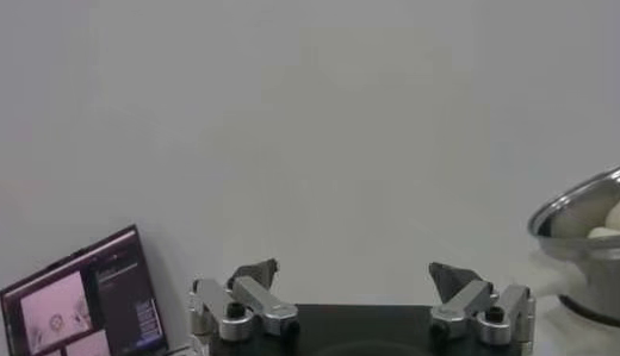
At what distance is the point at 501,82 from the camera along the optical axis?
652mm

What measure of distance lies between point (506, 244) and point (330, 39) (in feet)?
1.624

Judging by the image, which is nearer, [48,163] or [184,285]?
[184,285]

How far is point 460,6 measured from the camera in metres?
0.670

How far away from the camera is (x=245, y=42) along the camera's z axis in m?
0.807

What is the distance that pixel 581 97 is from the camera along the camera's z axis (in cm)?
61.2

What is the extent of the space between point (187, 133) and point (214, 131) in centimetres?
6.3

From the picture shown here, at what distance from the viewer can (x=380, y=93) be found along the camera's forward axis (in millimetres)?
721

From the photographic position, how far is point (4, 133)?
3.292ft

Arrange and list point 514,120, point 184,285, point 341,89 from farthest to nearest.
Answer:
point 184,285 → point 341,89 → point 514,120

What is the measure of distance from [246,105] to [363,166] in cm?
27.1

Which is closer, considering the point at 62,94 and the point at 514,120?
the point at 514,120

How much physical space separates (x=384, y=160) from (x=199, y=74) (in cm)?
43.0

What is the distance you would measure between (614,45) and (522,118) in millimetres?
180

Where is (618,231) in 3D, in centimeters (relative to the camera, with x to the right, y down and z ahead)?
(33.9, 5.9, 40.4)

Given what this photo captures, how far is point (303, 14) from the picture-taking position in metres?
0.767

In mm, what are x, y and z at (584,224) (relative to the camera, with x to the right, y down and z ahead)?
(325, 55, 438)

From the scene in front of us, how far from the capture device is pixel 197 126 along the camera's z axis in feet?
2.768

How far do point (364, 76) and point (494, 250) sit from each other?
392 millimetres

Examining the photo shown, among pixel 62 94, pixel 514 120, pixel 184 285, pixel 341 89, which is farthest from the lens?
pixel 62 94

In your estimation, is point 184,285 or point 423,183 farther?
point 184,285

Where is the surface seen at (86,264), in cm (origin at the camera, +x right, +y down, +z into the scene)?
(-49.1, 19.1, 90.1)

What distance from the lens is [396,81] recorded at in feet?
2.333
